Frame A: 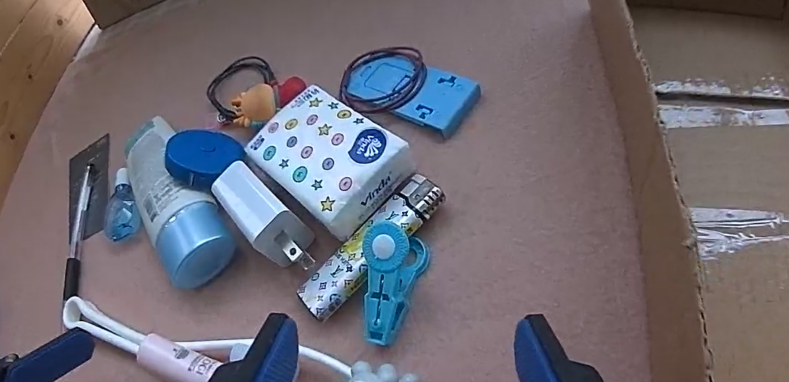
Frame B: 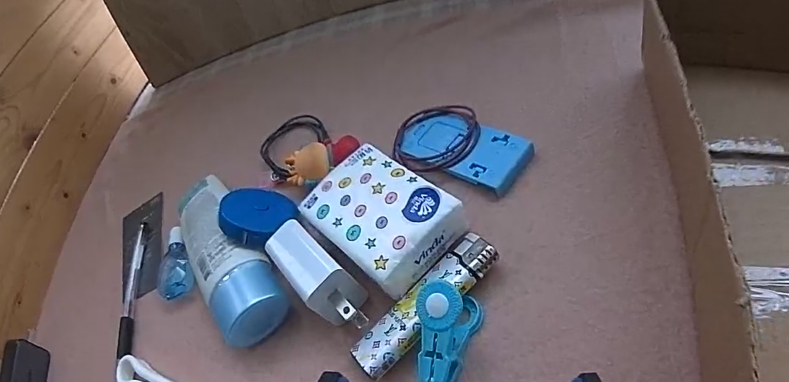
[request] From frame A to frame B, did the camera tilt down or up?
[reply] up
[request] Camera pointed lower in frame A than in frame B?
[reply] yes
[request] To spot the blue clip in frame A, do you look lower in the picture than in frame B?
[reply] no
